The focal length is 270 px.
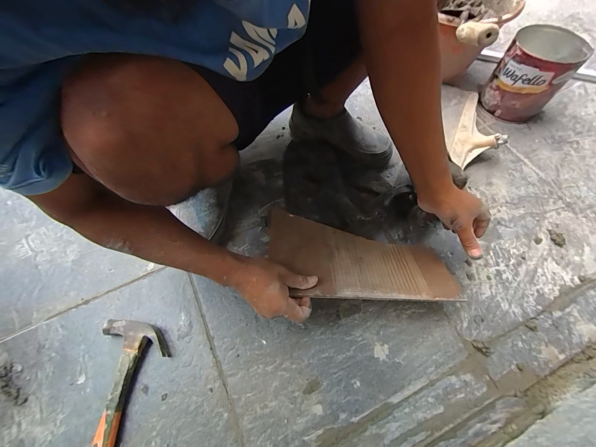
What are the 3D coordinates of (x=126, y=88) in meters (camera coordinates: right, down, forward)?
(-0.113, -0.089, 0.180)

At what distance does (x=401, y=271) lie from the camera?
0.48 metres

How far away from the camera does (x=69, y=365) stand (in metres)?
0.48

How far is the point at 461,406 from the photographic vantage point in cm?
43.8

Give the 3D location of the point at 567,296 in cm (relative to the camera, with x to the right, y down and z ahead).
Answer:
(50.1, 13.5, 50.8)

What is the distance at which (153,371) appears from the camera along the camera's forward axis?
473mm

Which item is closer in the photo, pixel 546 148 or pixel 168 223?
pixel 168 223

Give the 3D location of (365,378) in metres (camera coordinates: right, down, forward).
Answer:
(0.113, 0.260, 0.459)

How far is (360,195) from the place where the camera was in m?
0.61

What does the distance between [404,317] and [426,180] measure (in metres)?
0.25

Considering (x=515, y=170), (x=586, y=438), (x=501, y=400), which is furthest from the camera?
(x=515, y=170)

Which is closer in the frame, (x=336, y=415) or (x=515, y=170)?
(x=336, y=415)

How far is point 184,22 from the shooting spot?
0.676ft

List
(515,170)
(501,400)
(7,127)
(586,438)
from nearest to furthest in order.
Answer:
(7,127) → (586,438) → (501,400) → (515,170)

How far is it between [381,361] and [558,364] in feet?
0.96

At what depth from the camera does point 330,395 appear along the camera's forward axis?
0.45 metres

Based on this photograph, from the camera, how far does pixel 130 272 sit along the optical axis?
1.831 feet

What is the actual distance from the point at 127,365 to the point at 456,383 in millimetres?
550

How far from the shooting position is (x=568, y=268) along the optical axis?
531 mm

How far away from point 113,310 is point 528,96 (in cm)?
101.8

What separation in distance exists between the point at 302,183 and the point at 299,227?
0.13 meters

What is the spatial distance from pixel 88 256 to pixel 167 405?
1.124ft

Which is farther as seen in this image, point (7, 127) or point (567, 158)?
point (567, 158)
